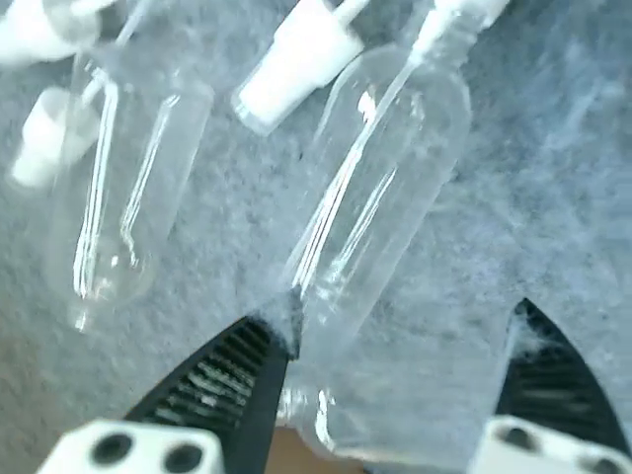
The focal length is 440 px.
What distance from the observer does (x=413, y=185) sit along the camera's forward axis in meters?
0.156

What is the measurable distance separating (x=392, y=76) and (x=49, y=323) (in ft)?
0.689

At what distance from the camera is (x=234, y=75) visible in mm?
158

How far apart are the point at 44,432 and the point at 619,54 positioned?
13.27 inches

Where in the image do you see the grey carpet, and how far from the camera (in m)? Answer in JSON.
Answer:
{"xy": [573, 147], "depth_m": 0.138}

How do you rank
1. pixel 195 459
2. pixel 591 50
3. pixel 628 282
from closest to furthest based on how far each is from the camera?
pixel 195 459, pixel 591 50, pixel 628 282

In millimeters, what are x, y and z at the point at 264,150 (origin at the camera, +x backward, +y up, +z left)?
(-166, 32, 19)

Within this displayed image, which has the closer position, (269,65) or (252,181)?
(269,65)

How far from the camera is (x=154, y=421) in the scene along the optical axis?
0.269 feet

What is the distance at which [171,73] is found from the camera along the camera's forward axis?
0.164 metres

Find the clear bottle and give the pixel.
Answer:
(380, 168)

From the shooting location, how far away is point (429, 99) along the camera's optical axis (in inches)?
5.67

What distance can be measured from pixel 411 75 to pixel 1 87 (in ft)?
0.554

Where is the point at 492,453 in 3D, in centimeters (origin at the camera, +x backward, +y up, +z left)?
(-7.1, -3.4, -2.8)

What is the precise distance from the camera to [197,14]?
15.4cm

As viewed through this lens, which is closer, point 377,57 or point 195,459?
point 195,459

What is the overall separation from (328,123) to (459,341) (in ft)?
0.318

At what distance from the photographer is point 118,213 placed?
19.5 cm

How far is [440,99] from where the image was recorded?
0.143 meters
